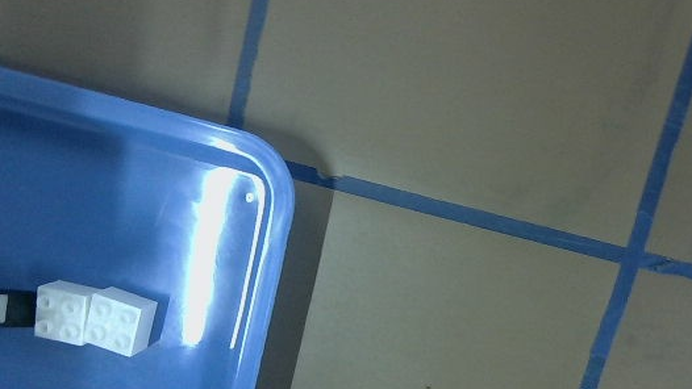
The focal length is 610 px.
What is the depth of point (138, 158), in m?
0.367
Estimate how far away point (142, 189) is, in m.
0.370
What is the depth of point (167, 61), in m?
0.357
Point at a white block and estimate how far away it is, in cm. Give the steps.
Position in the image: (121, 317)
Opposite edges: (113, 350), (126, 292)
Apparent span = √((126 - 113)² + (350 - 292)²) = 59 px
Physical span ≈ 3.5 cm
Distance from the camera = focal length × physical span / apparent span = 610 × 3.5 / 59 = 36.2 cm
